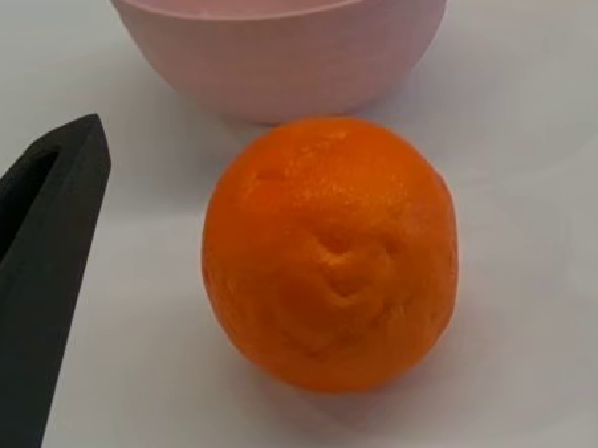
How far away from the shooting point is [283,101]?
0.329 m

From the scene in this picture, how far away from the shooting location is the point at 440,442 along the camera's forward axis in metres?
0.244

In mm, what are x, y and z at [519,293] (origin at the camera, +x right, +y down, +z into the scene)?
(74, 23, 282)

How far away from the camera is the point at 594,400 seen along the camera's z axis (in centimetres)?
24.6

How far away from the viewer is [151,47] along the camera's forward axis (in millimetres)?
331

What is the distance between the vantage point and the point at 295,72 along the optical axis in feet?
1.033

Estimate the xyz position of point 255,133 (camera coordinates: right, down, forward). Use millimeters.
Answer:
(-18, -40, 375)

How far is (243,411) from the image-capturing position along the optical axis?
0.865ft

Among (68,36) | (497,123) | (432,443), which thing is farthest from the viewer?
(68,36)

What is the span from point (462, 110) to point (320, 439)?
0.173 meters

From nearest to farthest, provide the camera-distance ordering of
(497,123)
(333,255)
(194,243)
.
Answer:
(333,255)
(194,243)
(497,123)

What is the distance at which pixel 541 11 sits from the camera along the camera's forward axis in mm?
424

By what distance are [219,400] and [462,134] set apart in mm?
155

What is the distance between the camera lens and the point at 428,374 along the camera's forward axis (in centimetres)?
26.3

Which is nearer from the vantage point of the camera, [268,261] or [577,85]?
[268,261]

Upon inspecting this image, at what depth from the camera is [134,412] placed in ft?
0.888

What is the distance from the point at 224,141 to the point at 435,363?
0.154 meters

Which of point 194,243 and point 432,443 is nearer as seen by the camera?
point 432,443

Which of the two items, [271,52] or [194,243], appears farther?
[194,243]

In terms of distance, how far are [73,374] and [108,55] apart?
21.5cm

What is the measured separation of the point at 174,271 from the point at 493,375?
12.2 centimetres

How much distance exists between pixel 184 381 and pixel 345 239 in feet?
0.285

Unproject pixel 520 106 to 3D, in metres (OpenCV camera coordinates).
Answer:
(0.097, -0.051, 0.363)
